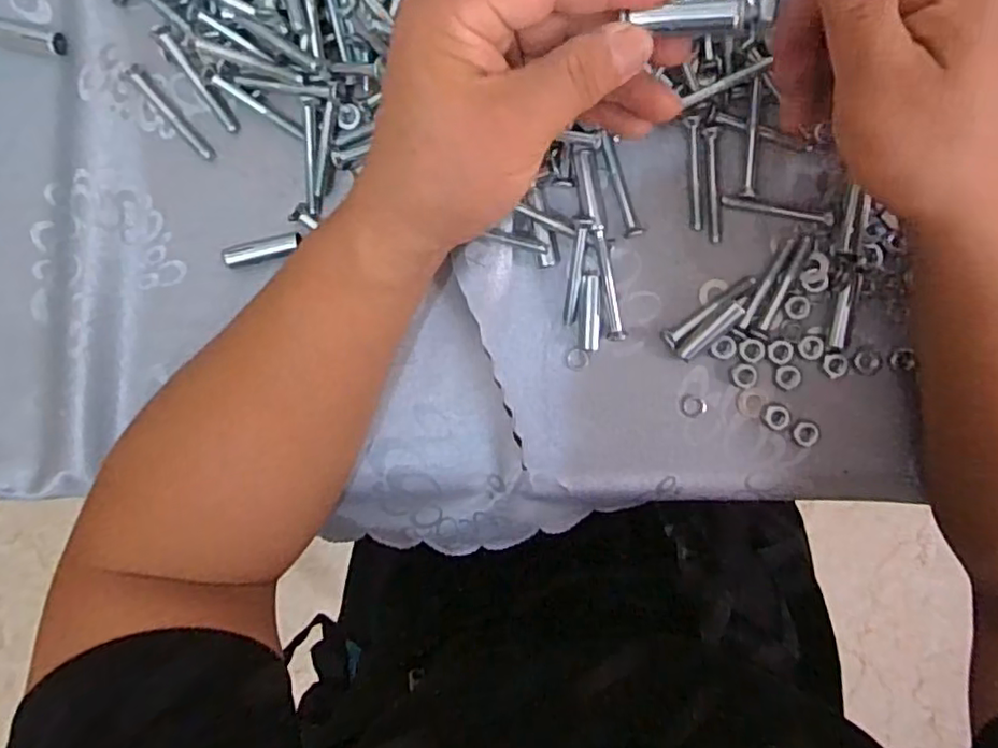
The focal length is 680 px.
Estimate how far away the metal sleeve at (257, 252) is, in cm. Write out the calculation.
Opposite edges: (222, 260), (302, 241)
Actual size ≈ 4.2 cm
Size in pixels = √((302 - 222)² + (260 - 241)²) = 82 px
Depth = focal length × actual size / size in pixels = 680 × 4.2 / 82 = 34.8 cm
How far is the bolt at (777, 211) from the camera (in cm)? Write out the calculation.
Opposite edges: (721, 199), (834, 220)
Actual size ≈ 5.8 cm
Size in pixels = √((834 - 721)² + (220 - 199)²) = 115 px
Depth = focal length × actual size / size in pixels = 680 × 5.8 / 115 = 34.3 cm
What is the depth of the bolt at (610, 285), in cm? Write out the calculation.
Opposite edges: (597, 229), (617, 341)
Actual size ≈ 5.8 cm
Size in pixels = √((617 - 597)² + (341 - 229)²) = 114 px
Depth = focal length × actual size / size in pixels = 680 × 5.8 / 114 = 34.6 cm
